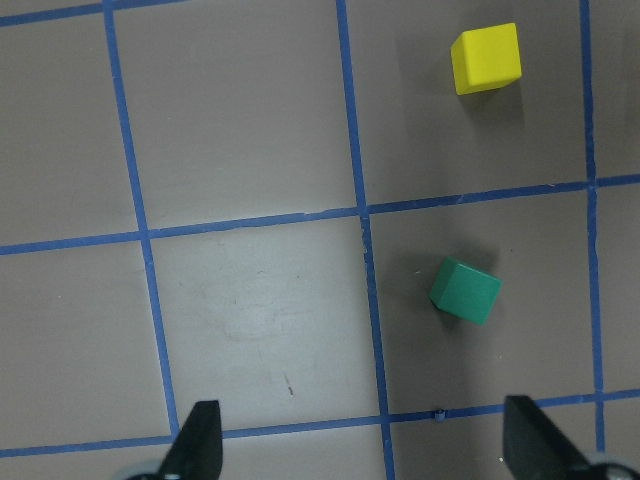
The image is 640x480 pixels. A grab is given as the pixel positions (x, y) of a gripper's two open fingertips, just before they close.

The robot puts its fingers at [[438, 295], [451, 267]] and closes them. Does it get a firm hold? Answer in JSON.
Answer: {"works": false, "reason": "too_narrow"}

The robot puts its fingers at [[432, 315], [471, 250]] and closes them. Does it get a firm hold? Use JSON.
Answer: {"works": true}

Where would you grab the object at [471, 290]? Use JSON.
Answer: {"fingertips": [[418, 283], [505, 285]]}

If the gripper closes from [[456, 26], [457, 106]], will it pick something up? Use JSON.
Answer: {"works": true}

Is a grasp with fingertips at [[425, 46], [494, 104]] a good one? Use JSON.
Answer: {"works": false, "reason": "slips"}

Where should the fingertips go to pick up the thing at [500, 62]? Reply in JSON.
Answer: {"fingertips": [[441, 67], [522, 59]]}

